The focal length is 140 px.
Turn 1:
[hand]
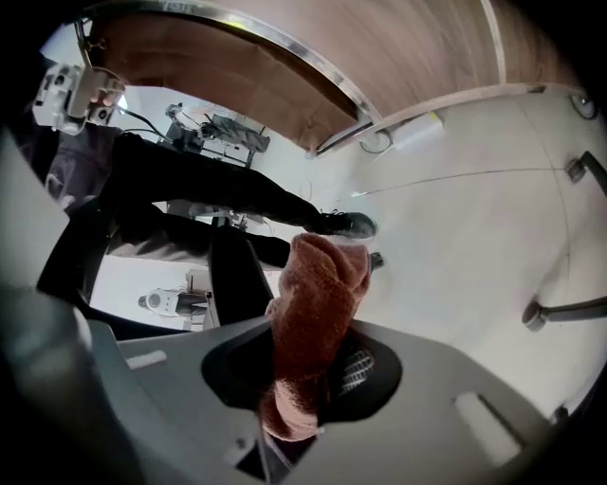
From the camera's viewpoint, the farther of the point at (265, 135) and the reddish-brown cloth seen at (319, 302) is the point at (265, 135).
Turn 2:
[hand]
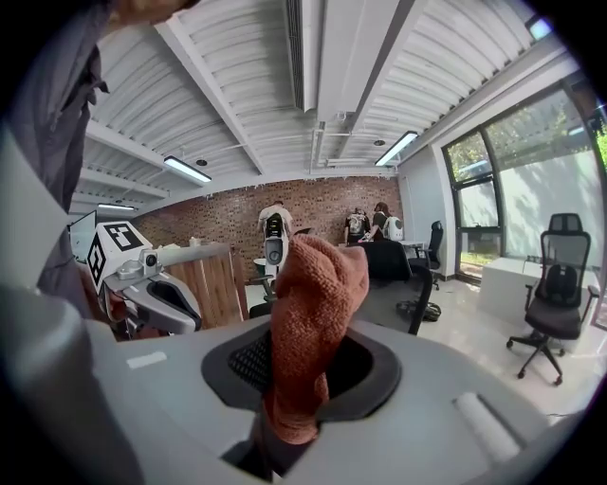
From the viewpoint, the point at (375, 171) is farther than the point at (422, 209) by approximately 2 feet.
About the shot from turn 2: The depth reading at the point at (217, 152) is 8 feet.
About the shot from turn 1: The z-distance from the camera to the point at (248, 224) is 6 feet.
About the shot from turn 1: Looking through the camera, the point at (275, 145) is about 5 feet away.
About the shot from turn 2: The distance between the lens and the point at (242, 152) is 8 feet.
